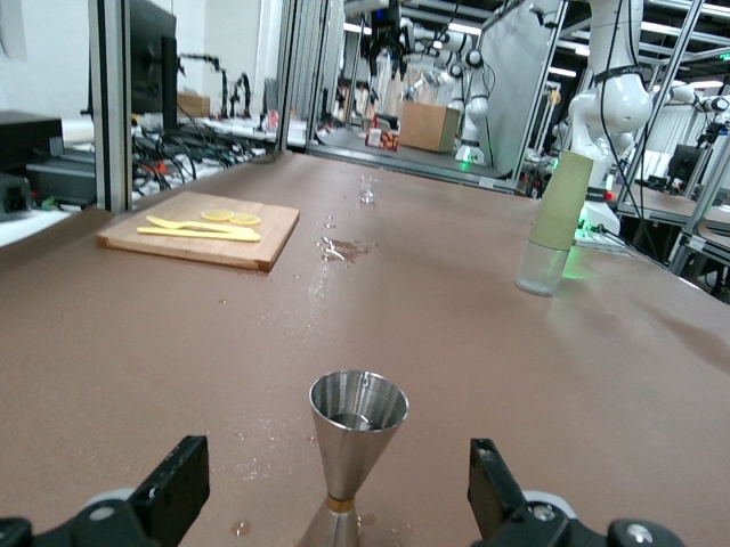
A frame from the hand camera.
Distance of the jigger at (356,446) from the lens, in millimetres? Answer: 208
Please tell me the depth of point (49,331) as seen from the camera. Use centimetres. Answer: 40.9
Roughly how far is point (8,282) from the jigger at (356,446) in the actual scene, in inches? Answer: 18.8
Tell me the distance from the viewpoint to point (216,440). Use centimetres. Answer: 32.4
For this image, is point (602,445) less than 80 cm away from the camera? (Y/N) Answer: Y
